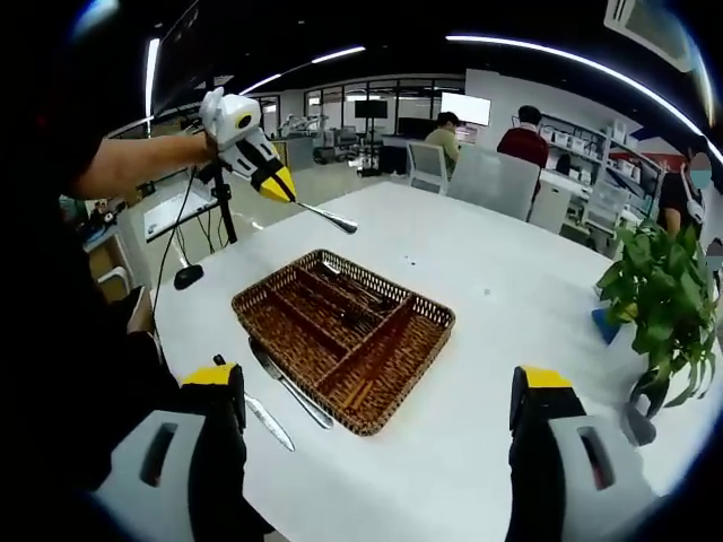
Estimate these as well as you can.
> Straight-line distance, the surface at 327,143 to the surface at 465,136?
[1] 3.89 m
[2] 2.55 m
[1]
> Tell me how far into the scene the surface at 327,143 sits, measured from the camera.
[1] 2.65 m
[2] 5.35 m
[2]
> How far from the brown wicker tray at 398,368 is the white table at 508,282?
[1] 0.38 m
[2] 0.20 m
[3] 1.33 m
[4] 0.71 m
[1]
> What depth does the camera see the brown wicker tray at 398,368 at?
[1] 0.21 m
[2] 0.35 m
[2]
